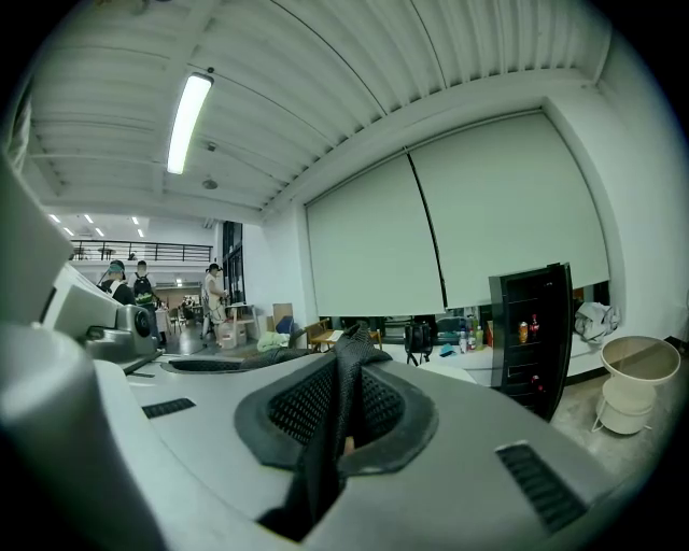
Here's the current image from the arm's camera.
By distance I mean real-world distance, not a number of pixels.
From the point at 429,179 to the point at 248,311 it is 3.39 metres.
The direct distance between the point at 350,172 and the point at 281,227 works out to 1.41 metres.
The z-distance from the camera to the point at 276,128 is 1.34 metres.
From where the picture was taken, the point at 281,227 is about 2.58 metres away.
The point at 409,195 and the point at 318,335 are 1.73 metres apart.
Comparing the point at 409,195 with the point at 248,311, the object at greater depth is the point at 248,311.
